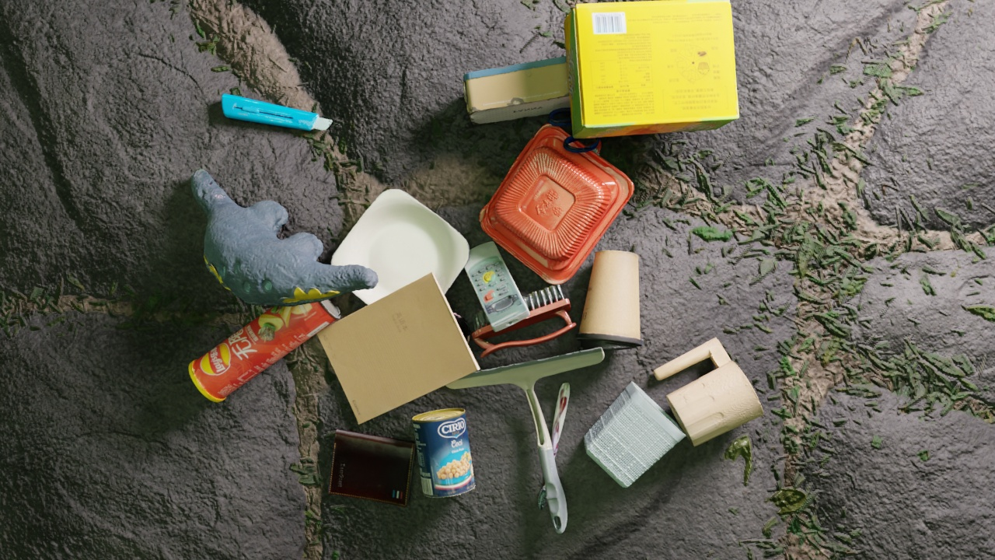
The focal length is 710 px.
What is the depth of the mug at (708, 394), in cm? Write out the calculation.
Edge pixels: (688, 351), (730, 430)
Actual span across the line of sight ≈ 12.5 cm
Apparent span = √((730 − 688)² + (430 − 351)²) = 89 px
Distance = focal length × actual span / apparent span = 710 × 12.5 / 89 = 99.7 cm
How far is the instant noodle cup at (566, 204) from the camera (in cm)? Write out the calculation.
Edge pixels: (592, 151), (515, 258)
Actual span across the line of sight ≈ 18.3 cm
Apparent span = √((592 − 515)² + (258 − 151)²) = 132 px
Distance = focal length × actual span / apparent span = 710 × 18.3 / 132 = 98.4 cm
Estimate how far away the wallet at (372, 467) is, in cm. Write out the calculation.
Edge pixels: (332, 461), (411, 474)
Actual span across the line of sight ≈ 11.7 cm
Apparent span = √((411 − 332)² + (474 − 461)²) = 80 px
Distance = focal length × actual span / apparent span = 710 × 11.7 / 80 = 103.8 cm
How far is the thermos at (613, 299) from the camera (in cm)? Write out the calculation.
Edge pixels: (610, 250), (610, 348)
Actual span across the line of sight ≈ 13.7 cm
Apparent span = 348 − 250 = 98 px
Distance = focal length × actual span / apparent span = 710 × 13.7 / 98 = 99.3 cm
